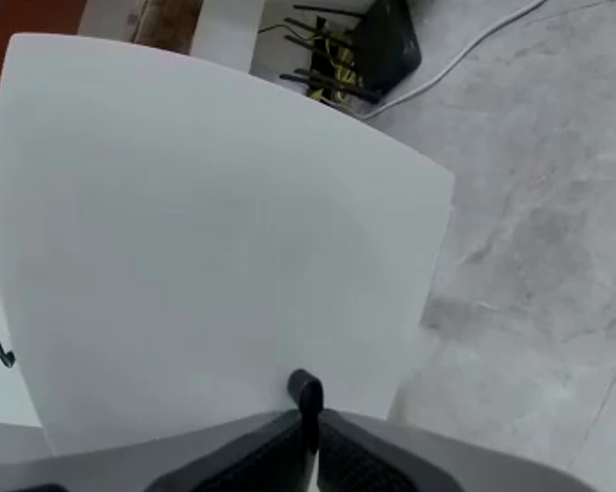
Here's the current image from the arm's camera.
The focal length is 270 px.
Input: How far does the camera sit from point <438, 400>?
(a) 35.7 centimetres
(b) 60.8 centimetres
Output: a
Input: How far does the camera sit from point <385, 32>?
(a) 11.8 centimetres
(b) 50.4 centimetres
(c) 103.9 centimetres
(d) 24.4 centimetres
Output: b
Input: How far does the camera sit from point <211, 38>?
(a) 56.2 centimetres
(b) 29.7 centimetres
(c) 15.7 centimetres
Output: a
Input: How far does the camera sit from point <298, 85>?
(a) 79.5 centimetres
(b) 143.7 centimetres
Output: a
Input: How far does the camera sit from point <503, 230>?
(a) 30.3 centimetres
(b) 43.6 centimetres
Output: a
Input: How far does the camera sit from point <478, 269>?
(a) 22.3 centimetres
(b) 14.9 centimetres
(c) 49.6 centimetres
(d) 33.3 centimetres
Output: d
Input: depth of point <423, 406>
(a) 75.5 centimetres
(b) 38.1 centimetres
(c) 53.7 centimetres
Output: b
